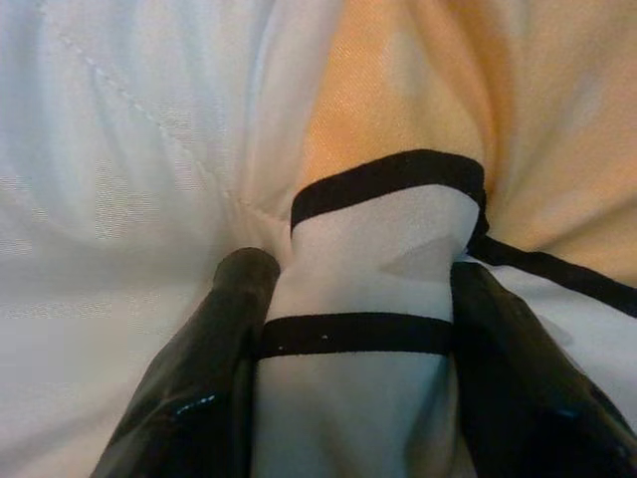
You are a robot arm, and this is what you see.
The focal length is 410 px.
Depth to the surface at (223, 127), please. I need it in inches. Approximately 3.6in
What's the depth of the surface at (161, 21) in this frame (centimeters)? Approximately 8.2cm
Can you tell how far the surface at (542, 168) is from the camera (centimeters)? Approximately 8.6cm
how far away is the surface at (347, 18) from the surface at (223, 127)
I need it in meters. Approximately 0.035m
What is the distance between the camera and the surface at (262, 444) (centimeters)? Approximately 6.6cm
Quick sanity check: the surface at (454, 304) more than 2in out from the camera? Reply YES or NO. YES
